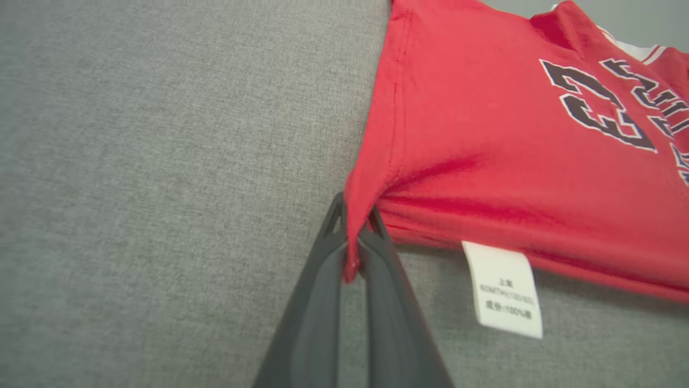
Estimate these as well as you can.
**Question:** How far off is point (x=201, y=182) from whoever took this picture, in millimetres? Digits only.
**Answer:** 113

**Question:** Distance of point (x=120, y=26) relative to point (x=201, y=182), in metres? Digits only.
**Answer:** 0.129

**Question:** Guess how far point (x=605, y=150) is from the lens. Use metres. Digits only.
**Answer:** 0.171

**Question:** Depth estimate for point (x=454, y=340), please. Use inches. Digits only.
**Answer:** 4.1

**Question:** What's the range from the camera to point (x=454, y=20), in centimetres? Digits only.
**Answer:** 23.7

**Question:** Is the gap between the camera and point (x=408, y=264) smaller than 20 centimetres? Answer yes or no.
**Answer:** yes

